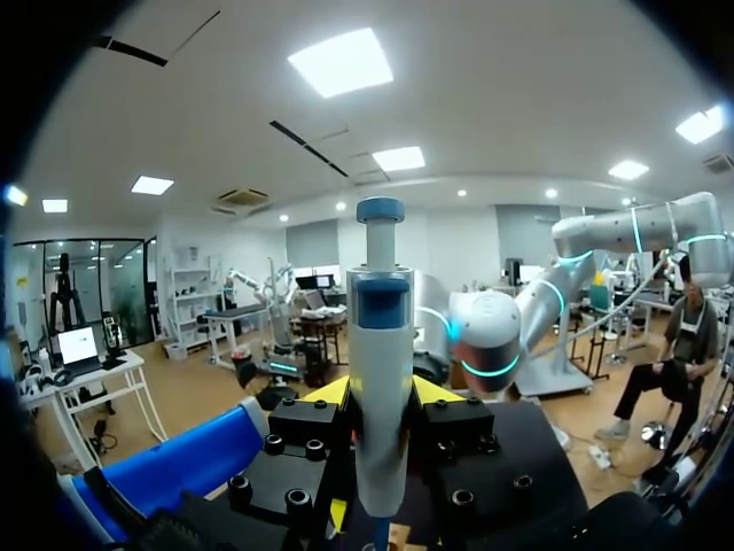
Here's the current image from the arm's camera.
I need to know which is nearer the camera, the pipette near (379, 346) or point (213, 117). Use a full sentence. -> Of the pipette near (379, 346) and point (213, 117), the camera is closer to the pipette near (379, 346).
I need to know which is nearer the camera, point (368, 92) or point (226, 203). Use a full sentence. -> Of point (368, 92) and point (226, 203), the camera is closer to point (368, 92).
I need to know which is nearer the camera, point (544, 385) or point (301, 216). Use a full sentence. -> Of point (544, 385) and point (301, 216), the camera is closer to point (544, 385).
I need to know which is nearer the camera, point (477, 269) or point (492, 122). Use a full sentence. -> Of point (477, 269) and point (492, 122), the camera is closer to point (492, 122).
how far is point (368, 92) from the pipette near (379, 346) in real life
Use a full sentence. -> Measured point to point, the pipette near (379, 346) and point (368, 92) are 2.15m apart.
